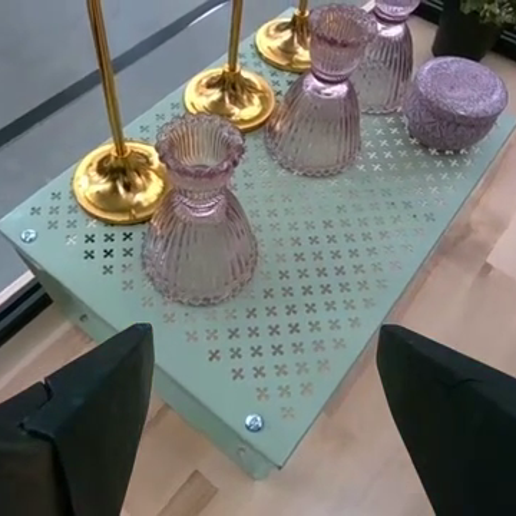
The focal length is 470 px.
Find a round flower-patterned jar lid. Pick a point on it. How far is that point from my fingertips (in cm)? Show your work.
Where the fingertips would meet: pixel (269, 343), depth ≈ 11.0 cm
Round flower-patterned jar lid: pixel (459, 86), depth ≈ 30.5 cm
Forward = object depth − fingertip depth = 30.5 − 11.0 = 19.5 cm
Right of the fingertips ≈ 14.4 cm
Down from the fingertips ≈ -13.5 cm
Straight-line distance = √(forward² + right² + down²) = √(19.5² + 14.4² + (-13.5)²) = 27.7 cm
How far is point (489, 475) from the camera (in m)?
0.069
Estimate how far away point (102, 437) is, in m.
0.074
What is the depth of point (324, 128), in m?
0.296
